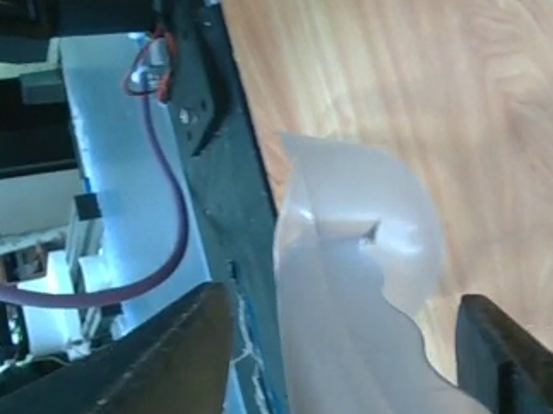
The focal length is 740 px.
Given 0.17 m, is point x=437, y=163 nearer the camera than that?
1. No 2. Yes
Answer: 1
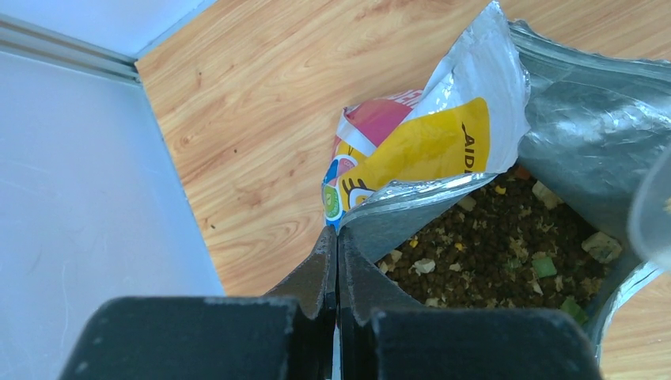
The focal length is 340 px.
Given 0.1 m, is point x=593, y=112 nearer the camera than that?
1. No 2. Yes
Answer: 1
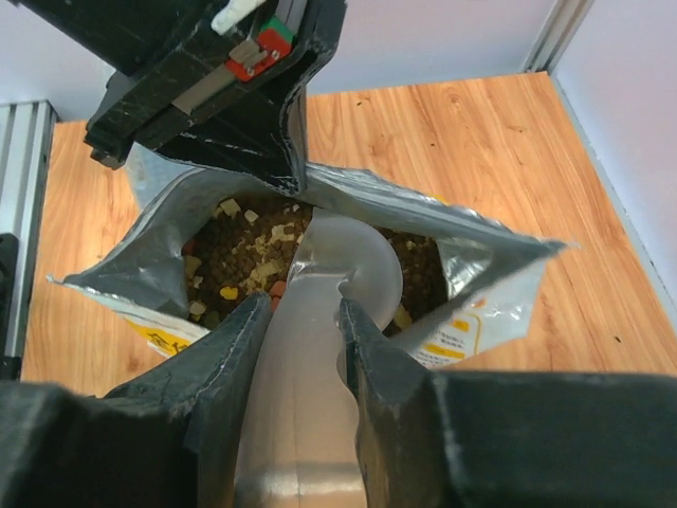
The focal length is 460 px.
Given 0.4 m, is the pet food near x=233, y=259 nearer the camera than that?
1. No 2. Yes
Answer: 2
